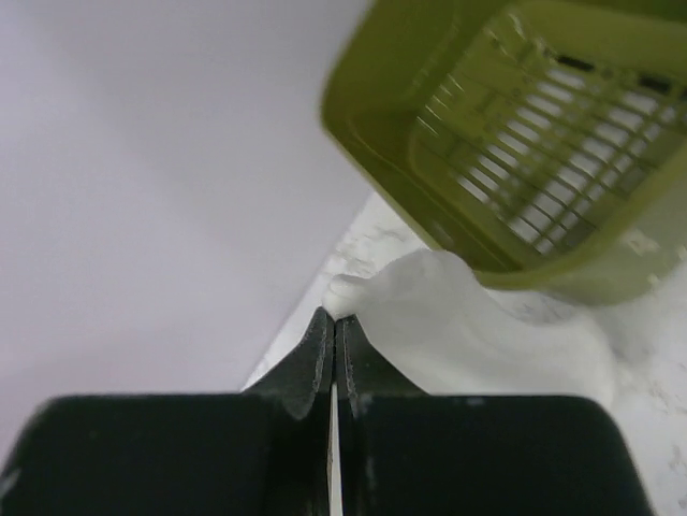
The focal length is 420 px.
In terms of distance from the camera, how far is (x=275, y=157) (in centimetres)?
55.2

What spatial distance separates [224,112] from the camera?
0.493 meters

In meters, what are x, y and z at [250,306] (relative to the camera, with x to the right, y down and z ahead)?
(-0.150, 0.079, 0.695)

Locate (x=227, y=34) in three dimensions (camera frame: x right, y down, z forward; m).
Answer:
(-0.123, -0.240, 0.446)

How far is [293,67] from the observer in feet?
1.615

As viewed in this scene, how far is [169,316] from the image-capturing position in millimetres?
642

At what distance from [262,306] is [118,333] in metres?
0.219

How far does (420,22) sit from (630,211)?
1.252 ft

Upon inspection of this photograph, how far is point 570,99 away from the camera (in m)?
0.418

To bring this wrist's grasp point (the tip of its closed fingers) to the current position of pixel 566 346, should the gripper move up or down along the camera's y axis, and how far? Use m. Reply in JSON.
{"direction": "down", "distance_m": 0.050}

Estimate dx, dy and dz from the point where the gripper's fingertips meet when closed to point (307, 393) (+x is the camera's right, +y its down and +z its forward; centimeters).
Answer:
(-0.4, 0.4, -7.3)

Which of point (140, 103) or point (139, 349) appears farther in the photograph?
point (139, 349)

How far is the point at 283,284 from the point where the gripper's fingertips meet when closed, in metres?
0.552

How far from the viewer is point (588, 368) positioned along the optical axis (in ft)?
1.106

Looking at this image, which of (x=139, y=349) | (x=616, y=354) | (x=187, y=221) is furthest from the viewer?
(x=139, y=349)

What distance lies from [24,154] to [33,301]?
207mm

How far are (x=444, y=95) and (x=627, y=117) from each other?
0.226 metres

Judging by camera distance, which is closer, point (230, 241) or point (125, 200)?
point (125, 200)

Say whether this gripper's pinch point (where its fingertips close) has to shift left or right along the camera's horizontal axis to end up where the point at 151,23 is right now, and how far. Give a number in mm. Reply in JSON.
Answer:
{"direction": "left", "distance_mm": 188}

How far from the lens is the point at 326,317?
13.3 centimetres

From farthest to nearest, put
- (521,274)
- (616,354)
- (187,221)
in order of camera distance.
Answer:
(187,221) > (616,354) > (521,274)

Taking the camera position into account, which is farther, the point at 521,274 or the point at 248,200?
the point at 248,200

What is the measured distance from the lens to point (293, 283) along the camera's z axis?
69.9 cm

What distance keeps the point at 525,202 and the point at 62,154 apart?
495mm

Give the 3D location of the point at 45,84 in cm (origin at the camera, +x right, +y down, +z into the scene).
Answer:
(-29.4, -17.3, 41.2)

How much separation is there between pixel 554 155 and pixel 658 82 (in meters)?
0.097

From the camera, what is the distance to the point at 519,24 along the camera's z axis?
0.479 metres
